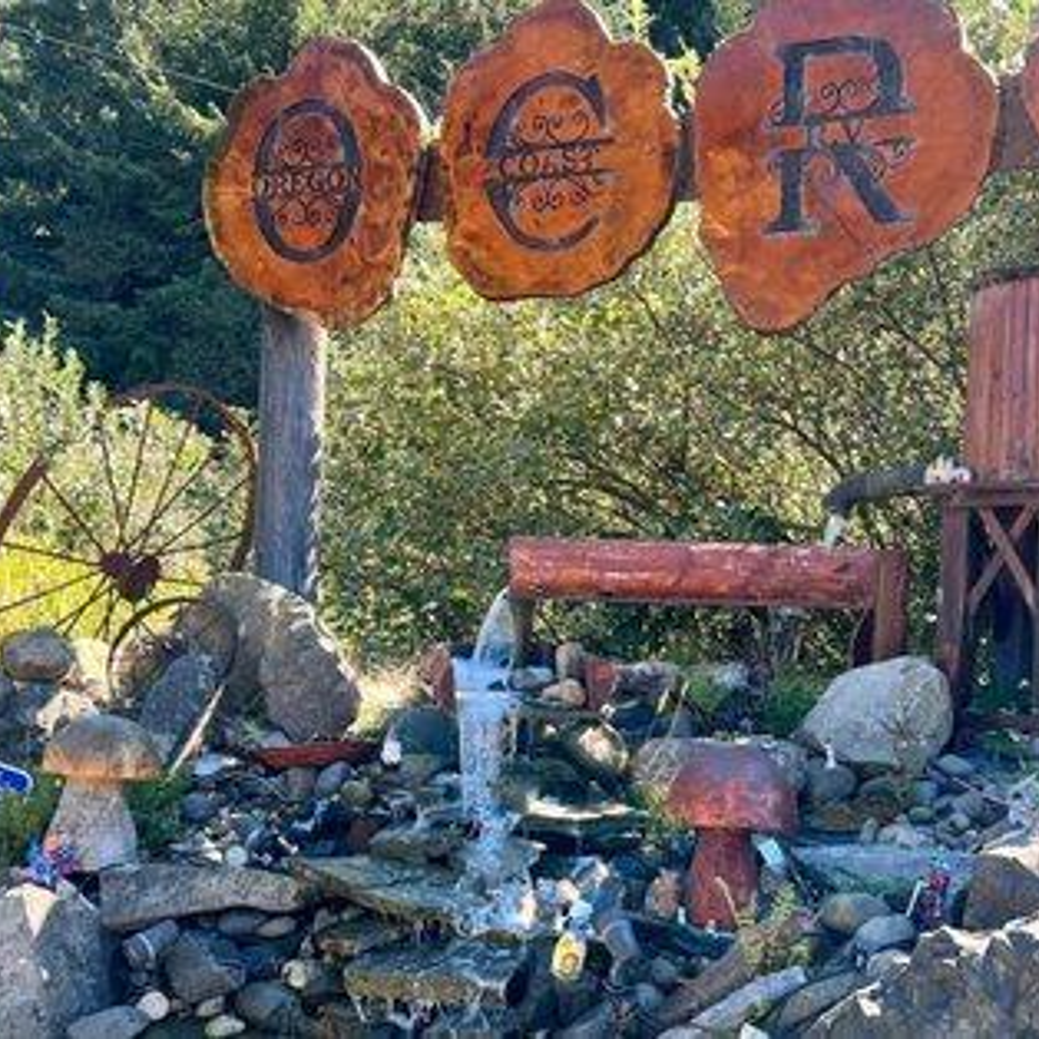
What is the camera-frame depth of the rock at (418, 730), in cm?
641.0
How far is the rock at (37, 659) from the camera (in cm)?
691.6
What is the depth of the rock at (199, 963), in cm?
531.6
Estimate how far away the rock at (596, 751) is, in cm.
610.9
